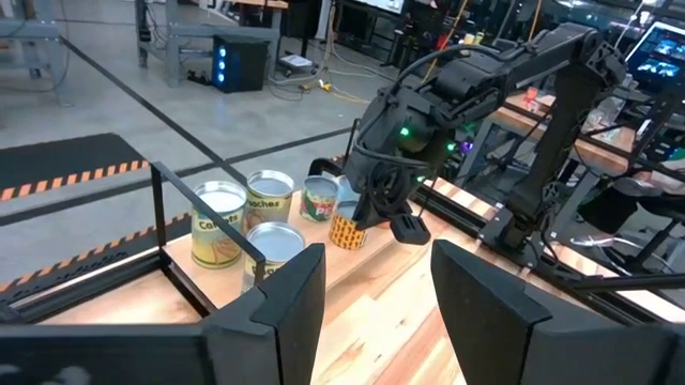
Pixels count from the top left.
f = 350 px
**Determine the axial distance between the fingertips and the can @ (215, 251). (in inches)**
12.1 in

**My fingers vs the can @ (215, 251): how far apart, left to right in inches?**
left 7.2 in

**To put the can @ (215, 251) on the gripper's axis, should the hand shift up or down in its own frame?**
down

